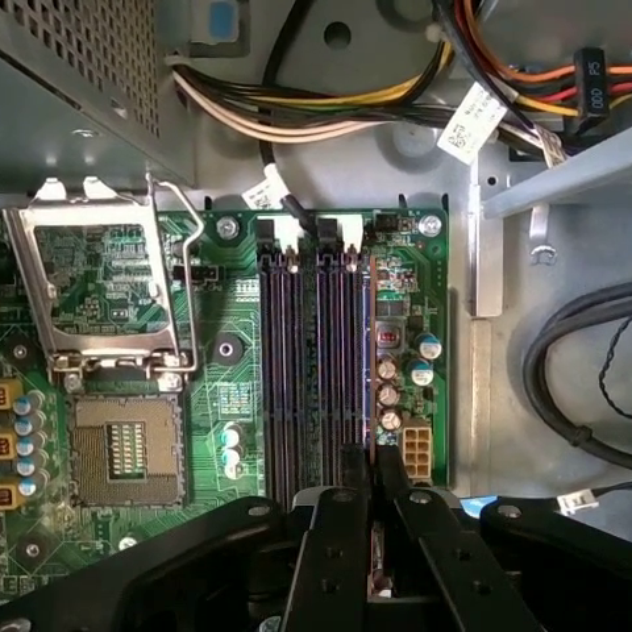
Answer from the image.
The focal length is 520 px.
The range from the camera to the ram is 18.3 centimeters.
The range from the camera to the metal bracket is 19.2 centimeters.
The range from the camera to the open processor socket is 19.0 centimeters.
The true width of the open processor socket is 4.0 centimeters.
